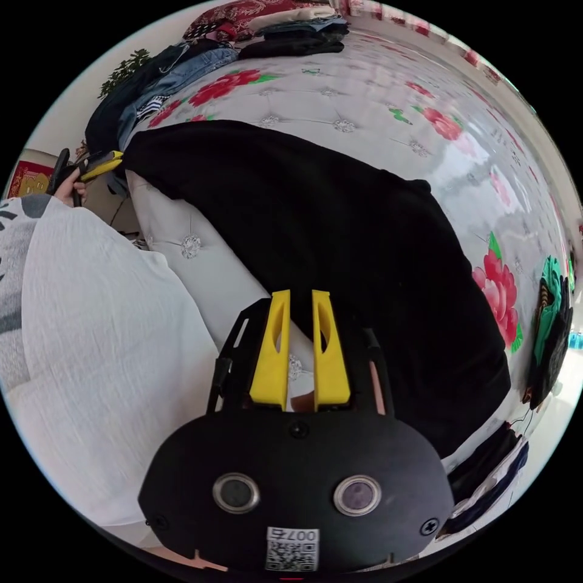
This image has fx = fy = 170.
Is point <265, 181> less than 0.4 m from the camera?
Yes

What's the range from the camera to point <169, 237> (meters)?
Close to 0.200 m.

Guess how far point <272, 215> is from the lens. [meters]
0.169 m or so.

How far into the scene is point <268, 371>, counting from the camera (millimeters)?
68 mm, roughly.

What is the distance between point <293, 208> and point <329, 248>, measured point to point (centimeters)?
Around 5.8 cm, point to point.

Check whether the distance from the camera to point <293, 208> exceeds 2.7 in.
Yes

